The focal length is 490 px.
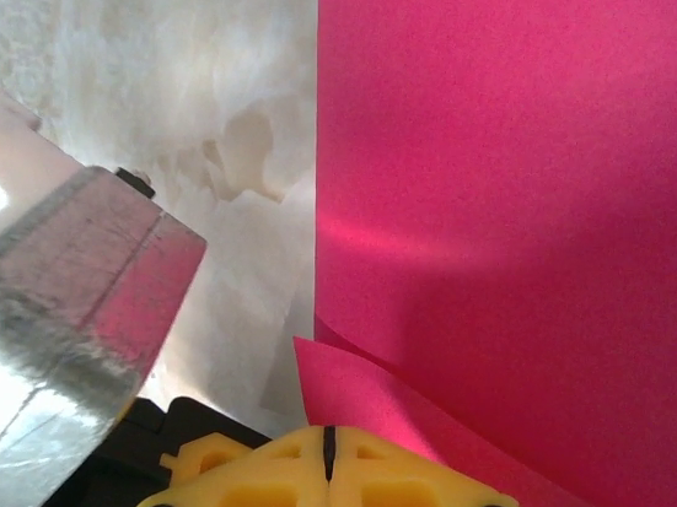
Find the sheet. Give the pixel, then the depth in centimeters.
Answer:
(514, 192), 8.9 centimeters

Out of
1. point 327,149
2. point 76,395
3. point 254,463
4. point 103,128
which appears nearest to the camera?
point 76,395

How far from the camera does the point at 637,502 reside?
78 mm

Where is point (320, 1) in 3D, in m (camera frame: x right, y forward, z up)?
(-0.004, 0.117, 0.060)

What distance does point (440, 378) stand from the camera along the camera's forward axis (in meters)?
0.104

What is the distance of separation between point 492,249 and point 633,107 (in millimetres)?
32

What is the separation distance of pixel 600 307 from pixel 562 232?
1.4 centimetres

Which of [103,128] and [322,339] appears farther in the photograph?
[103,128]

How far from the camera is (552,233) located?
0.084 metres

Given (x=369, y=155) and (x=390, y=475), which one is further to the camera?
(x=369, y=155)

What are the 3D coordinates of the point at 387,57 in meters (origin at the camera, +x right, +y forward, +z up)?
(0.010, 0.105, 0.042)

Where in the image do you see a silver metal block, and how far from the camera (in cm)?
(57, 303), 5.4 cm

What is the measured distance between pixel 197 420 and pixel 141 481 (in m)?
0.023

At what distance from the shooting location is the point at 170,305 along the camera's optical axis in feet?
0.219

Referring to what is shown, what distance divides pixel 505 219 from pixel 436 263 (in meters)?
0.018

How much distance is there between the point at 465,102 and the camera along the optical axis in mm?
93

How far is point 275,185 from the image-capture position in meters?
0.139

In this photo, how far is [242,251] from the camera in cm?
15.6

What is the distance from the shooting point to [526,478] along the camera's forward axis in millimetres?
92
